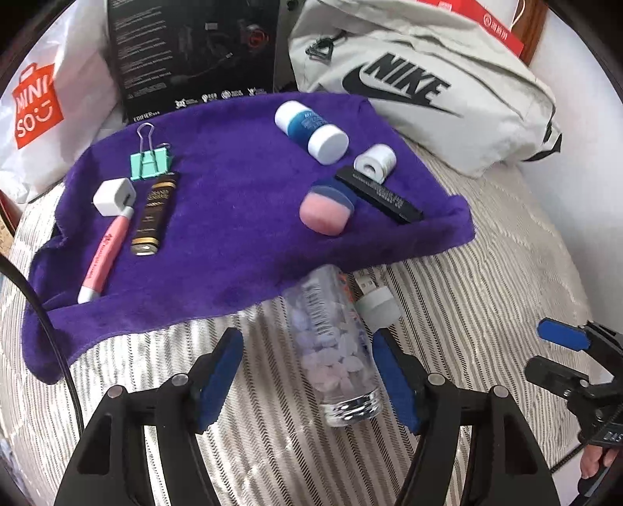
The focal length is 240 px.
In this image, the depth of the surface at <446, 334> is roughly 6 inches.
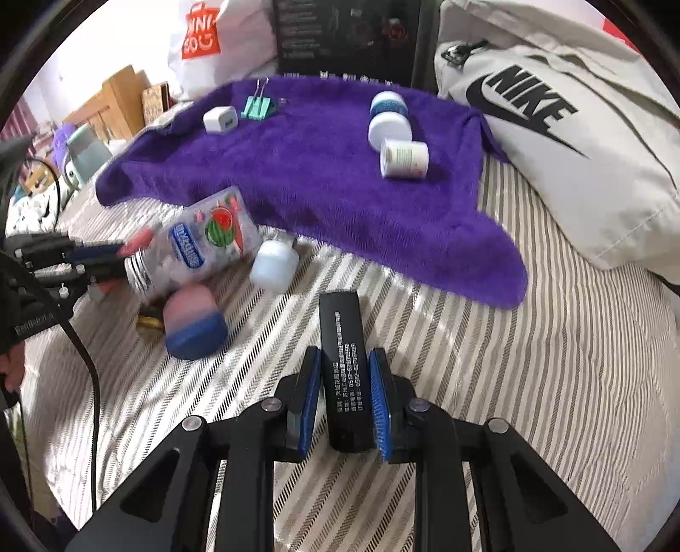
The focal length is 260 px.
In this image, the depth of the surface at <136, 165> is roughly 6 inches.
